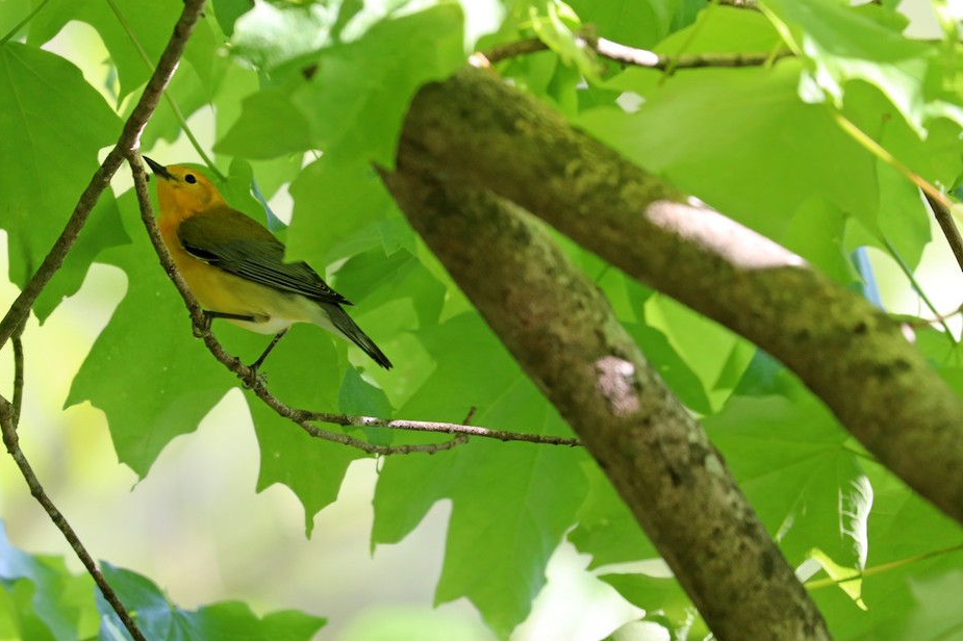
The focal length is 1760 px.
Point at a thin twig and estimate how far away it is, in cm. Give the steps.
Location: (246, 369)
Edge pixels: (126, 123), (388, 453)
Size in the image = √((388 − 126)² + (453 − 123)²) = 421 px
Physical size ≈ 14.8 cm
Depth = focal length × physical size / size in the image = 1760 × 14.8 / 421 = 61.9 cm
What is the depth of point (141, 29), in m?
0.696
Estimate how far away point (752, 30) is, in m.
0.503
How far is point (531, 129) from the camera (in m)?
0.438
